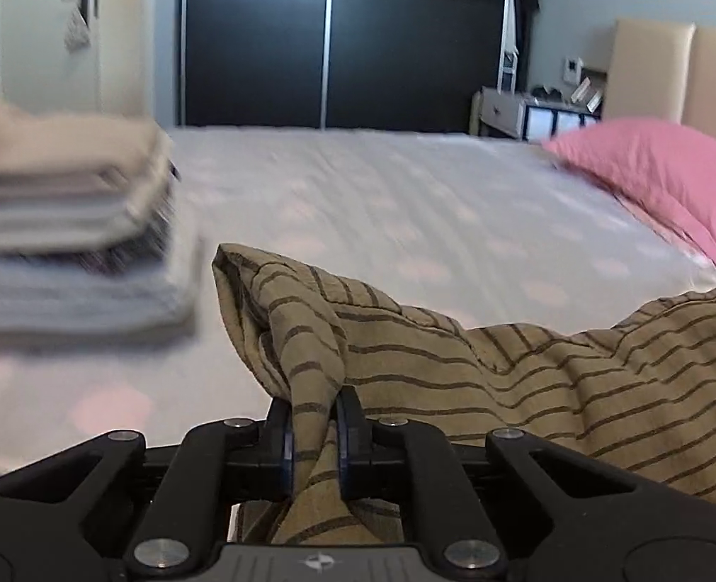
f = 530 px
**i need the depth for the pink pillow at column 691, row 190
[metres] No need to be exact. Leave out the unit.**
0.97

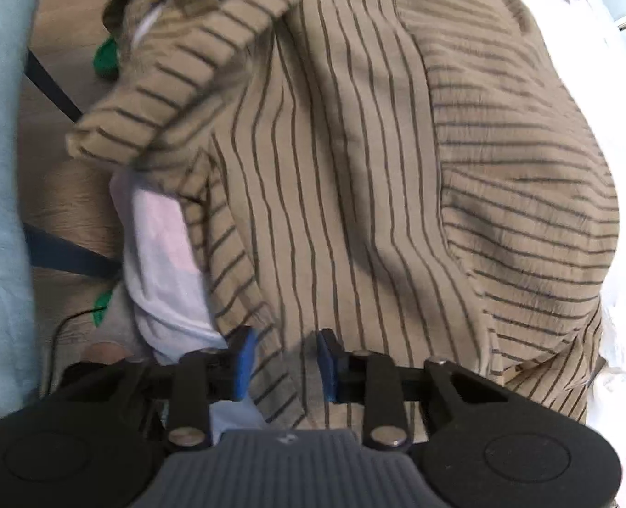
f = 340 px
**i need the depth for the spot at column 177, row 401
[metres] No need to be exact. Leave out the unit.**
0.07

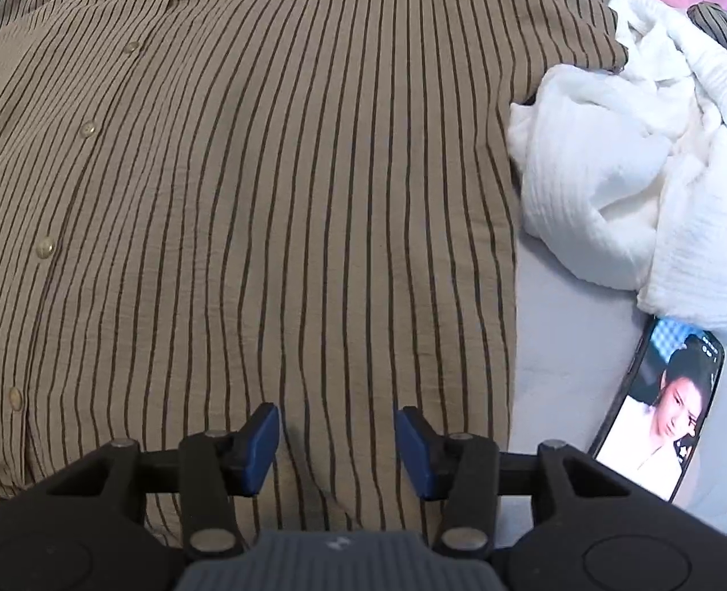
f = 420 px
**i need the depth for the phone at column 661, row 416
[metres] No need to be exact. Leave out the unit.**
0.20

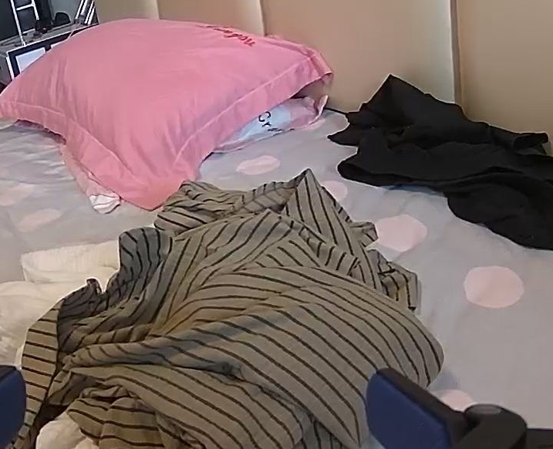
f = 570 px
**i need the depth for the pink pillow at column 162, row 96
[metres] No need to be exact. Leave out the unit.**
0.89

